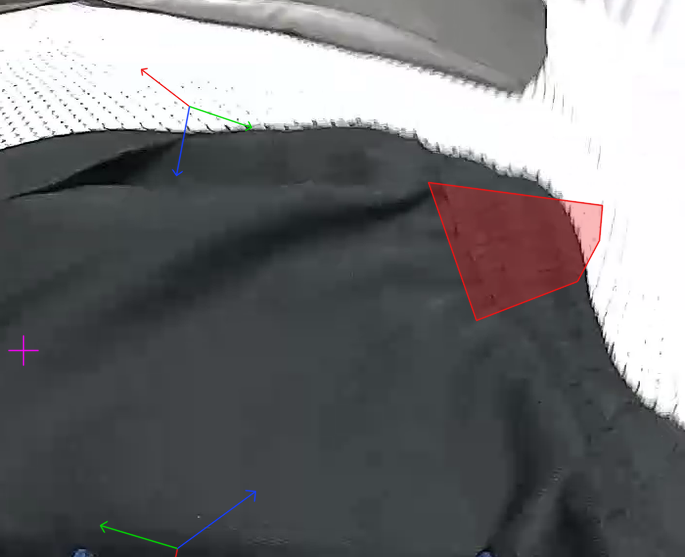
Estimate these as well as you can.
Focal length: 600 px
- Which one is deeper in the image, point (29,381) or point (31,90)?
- point (31,90)
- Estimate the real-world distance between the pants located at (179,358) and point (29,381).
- 40 millimetres
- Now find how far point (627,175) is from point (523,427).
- 279 millimetres
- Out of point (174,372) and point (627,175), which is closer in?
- point (174,372)
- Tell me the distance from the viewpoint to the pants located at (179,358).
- 149 millimetres
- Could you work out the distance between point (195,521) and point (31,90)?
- 331 millimetres
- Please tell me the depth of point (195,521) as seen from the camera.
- 118 millimetres
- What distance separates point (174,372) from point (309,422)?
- 36 millimetres
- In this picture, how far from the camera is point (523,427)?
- 146 millimetres
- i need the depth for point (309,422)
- 142 millimetres
